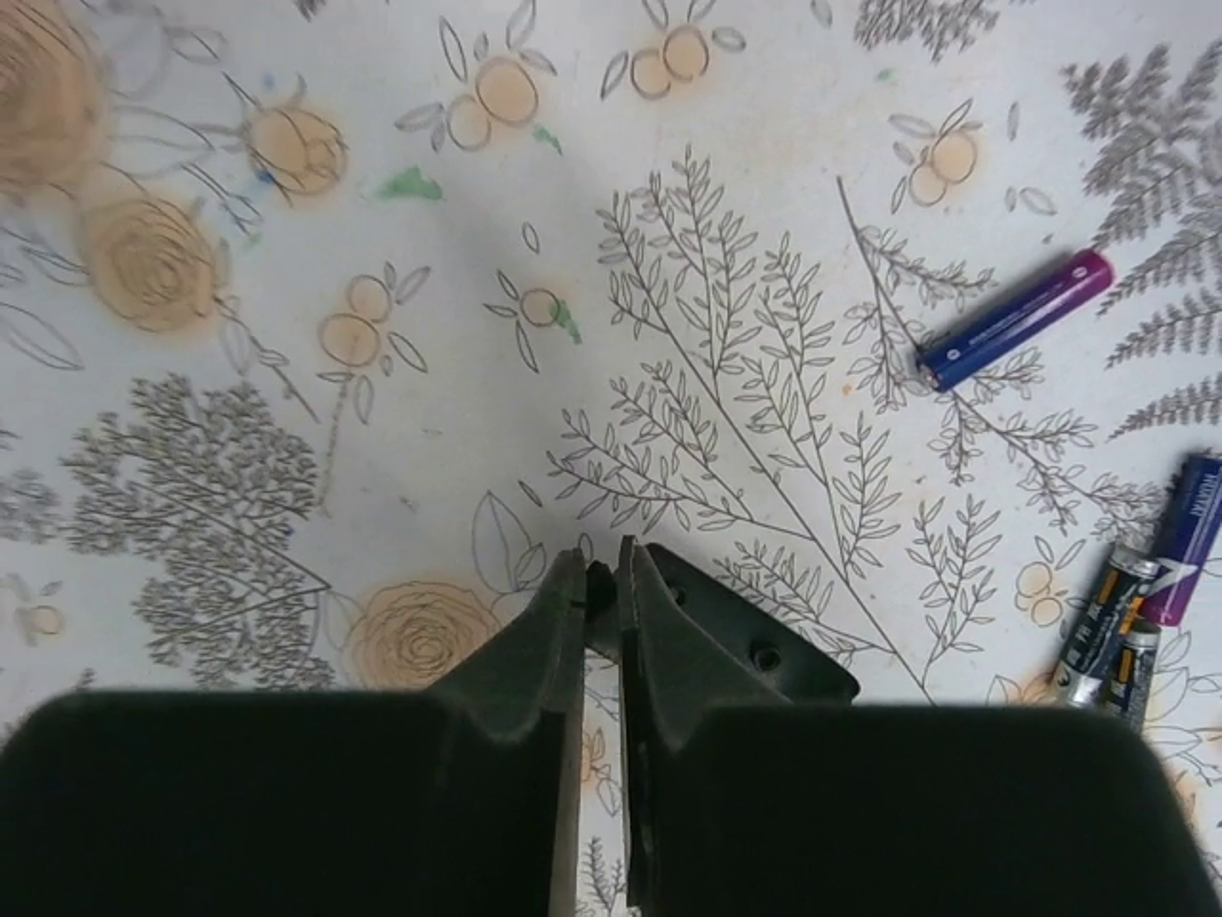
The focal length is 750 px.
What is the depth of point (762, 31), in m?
0.149
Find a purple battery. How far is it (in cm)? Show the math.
Pixel: (1016, 319)
Endpoints: (926, 377), (1106, 262)
Size in pixels = sqrt((1106 - 926)^2 + (377 - 262)^2) = 214 px
True size: about 4.4 cm
Depth = focal length * true size / size in pixels = 750 * 4.4 / 214 = 15.4 cm
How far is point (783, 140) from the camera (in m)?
0.155
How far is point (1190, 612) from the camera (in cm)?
19.4
